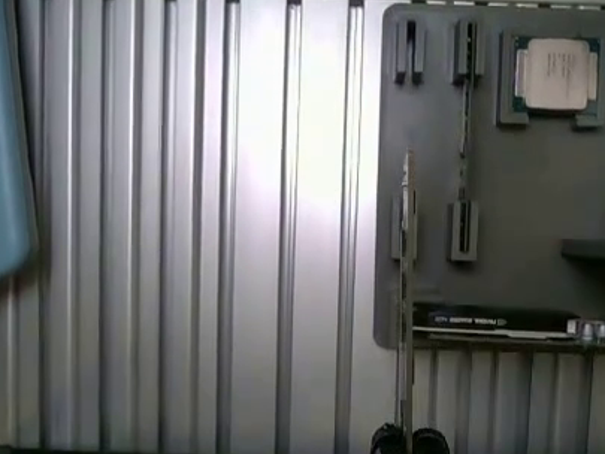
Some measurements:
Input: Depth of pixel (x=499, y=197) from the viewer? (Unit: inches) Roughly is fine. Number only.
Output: 14
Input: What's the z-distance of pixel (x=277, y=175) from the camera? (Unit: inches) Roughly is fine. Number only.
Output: 15
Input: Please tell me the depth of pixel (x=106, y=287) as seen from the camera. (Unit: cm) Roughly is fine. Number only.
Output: 39
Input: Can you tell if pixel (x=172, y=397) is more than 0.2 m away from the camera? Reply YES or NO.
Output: YES
